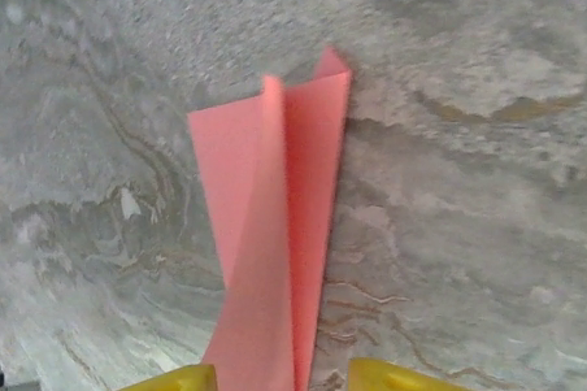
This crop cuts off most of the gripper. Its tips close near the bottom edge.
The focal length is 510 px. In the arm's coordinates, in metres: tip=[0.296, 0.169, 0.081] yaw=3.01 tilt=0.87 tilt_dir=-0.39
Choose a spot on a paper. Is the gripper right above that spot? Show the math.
Paper: at (268, 148)
Where the gripper would land: (468, 282)
Error right in the picture: about -0.074 m
Error up in the picture: about 0.030 m
Picture right, in the arm's axes = (cos(yaw), sin(yaw)) = (cos(3.01), sin(3.01)) = (-0.991, 0.131)
Picture up, in the arm's axes = (-sin(yaw), cos(yaw)) = (-0.131, -0.991)
Move = error right * picture right + error up * picture up = -0.074 * (-0.991, 0.131) + 0.030 * (-0.131, -0.991) = (0.069, -0.039) m
Target = tip + move = (0.296, 0.169) + (0.069, -0.039) = (0.365, 0.130) m
Length of the move = sqrt(0.069^2 + (-0.039)^2) = 0.079 m
Lined up (within 0.02 m)? 0.079 >= 0.02, so no
